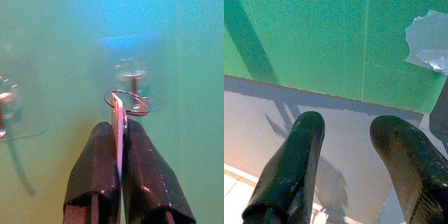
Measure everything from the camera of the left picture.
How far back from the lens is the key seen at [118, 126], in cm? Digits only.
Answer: 7.8
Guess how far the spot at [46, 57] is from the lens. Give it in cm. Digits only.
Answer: 12.0
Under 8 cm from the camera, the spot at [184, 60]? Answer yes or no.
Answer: no
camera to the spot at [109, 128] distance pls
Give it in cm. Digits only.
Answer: 8.9
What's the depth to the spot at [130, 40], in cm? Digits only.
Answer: 13.2
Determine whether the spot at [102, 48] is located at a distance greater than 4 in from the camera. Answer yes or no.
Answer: yes
